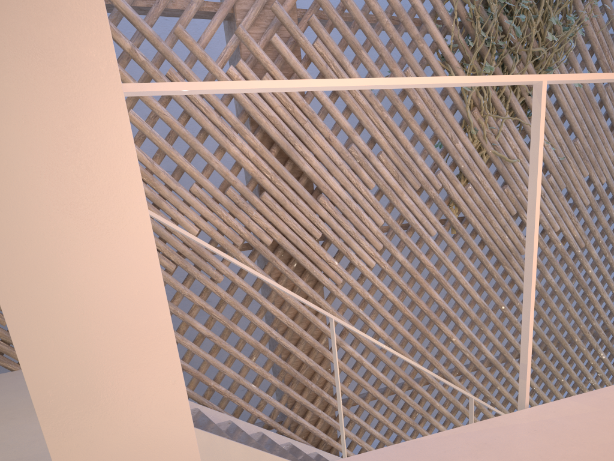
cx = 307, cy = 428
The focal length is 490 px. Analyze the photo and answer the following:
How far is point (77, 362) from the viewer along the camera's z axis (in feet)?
1.62

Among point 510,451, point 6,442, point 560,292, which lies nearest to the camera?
point 510,451

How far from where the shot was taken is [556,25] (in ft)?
7.43

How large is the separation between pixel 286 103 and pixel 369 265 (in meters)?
0.69

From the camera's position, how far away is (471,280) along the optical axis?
100 inches

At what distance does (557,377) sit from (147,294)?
3.00 meters

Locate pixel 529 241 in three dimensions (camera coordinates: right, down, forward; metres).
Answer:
(0.35, -0.29, 0.77)

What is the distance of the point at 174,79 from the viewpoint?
1.64 m

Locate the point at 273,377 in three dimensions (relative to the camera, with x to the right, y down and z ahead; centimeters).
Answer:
(-14, -22, 211)

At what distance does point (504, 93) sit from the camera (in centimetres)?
226

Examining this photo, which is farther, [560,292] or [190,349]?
[560,292]

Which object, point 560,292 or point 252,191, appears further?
point 560,292

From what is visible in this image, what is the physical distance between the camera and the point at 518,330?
2.72 m

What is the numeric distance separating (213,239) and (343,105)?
85.9 inches

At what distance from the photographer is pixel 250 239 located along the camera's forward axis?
1898mm

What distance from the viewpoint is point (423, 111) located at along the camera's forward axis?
2.08 meters

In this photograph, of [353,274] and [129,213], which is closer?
[129,213]

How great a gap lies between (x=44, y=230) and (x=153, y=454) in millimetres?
241

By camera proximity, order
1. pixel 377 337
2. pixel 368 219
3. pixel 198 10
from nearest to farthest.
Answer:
1. pixel 198 10
2. pixel 368 219
3. pixel 377 337

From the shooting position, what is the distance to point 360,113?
1957 mm

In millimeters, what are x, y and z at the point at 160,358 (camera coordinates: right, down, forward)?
(-154, -74, 520)

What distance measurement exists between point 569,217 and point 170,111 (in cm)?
240

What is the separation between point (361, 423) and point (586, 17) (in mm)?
1965
